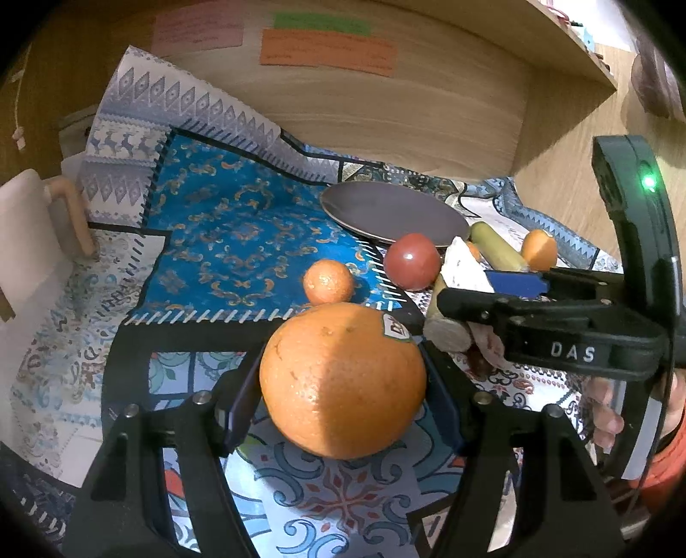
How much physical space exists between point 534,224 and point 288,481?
565mm

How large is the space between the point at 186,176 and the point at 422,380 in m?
0.283

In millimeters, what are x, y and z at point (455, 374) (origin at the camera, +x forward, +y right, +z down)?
(85, 41, 35)

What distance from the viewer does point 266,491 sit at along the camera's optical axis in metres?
0.087

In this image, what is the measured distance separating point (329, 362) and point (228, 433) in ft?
0.127

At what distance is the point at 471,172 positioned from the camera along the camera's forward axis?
18.20 inches

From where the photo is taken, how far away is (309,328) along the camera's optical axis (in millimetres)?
91

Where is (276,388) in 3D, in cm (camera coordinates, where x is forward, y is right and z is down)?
(7.9, -2.2, 3.7)

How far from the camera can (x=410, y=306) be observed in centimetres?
20.9

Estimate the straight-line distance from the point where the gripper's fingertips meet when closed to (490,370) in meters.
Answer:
0.111

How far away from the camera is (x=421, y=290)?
0.758 ft

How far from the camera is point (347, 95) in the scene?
336mm

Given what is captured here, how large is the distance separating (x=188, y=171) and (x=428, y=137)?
0.386 meters

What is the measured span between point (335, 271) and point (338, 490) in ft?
0.448

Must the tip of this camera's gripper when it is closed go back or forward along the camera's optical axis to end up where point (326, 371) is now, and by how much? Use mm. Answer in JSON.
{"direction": "back", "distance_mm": 54}

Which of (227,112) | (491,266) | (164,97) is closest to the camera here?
(164,97)

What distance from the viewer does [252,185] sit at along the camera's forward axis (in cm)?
28.4

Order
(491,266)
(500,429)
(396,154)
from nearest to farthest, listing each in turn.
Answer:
(500,429)
(491,266)
(396,154)

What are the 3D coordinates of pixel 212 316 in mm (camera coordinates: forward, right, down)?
(165, -90, 27)

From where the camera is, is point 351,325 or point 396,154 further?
point 396,154

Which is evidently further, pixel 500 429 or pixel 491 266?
pixel 491 266

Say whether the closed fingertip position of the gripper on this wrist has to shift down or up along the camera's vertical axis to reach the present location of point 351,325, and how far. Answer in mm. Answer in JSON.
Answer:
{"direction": "up", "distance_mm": 18}

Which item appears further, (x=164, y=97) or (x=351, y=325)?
(x=164, y=97)

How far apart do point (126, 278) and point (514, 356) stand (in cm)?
30.7

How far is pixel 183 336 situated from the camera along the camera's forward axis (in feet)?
0.471

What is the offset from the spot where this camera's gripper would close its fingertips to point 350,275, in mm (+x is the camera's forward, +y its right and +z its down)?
(59, 6, -36)

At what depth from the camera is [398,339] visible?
0.296 ft
